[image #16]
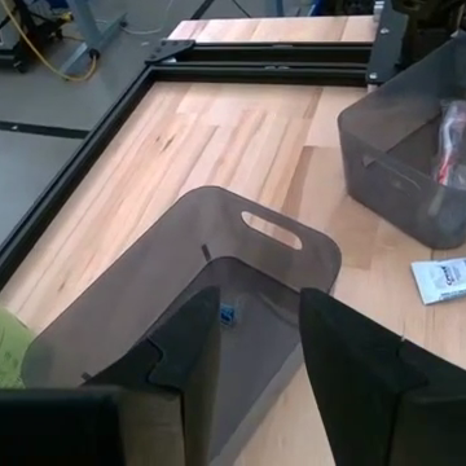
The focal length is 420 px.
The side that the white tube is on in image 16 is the right.
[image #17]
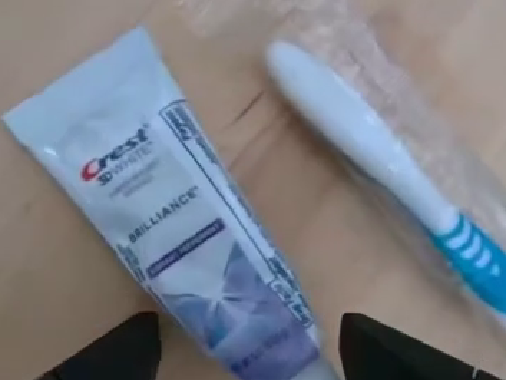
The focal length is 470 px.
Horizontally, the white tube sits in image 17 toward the left.
